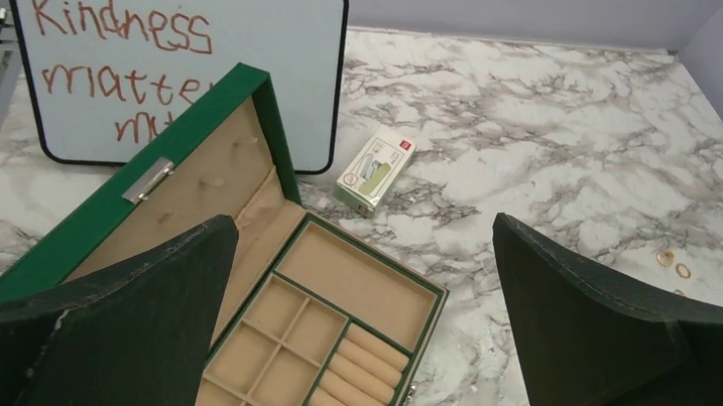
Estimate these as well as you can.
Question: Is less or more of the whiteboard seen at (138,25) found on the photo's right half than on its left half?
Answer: Less.

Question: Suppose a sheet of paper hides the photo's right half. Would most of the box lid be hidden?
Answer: No.

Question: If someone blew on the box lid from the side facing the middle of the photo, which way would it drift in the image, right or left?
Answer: Left.

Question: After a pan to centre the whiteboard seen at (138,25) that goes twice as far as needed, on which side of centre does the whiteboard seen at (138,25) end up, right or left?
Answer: Right.

